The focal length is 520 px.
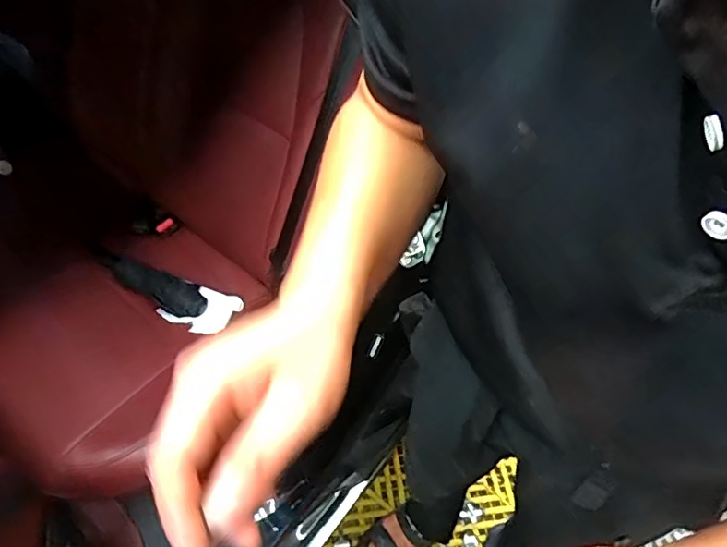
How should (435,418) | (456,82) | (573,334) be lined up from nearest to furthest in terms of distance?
(456,82), (573,334), (435,418)

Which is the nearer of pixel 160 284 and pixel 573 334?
pixel 573 334

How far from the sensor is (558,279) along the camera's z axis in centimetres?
26.3

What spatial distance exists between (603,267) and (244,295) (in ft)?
3.063

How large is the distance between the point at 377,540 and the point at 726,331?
1176mm

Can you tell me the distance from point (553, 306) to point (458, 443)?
0.484 meters

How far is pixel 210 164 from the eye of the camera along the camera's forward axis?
47.97 inches

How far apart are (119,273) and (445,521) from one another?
3.015ft

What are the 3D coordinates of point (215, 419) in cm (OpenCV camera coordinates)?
(-6.7, 6.6, 23.4)

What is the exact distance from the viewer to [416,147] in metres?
0.391

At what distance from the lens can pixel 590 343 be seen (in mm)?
284

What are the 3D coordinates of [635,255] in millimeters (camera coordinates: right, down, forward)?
(119, -8, 226)

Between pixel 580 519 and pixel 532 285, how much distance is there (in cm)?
46.7

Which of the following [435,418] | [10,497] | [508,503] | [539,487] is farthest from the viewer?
[508,503]

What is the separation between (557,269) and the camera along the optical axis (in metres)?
0.258

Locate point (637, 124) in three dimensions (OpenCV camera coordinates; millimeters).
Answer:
(103, -56, 195)

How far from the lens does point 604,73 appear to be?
191 millimetres

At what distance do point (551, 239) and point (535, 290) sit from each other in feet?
0.147

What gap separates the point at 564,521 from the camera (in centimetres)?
65.8

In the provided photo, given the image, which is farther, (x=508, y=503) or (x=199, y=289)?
(x=508, y=503)

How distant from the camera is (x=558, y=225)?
24.1 centimetres

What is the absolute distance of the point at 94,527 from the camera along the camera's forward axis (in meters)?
0.952

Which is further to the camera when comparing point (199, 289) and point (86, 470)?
point (199, 289)
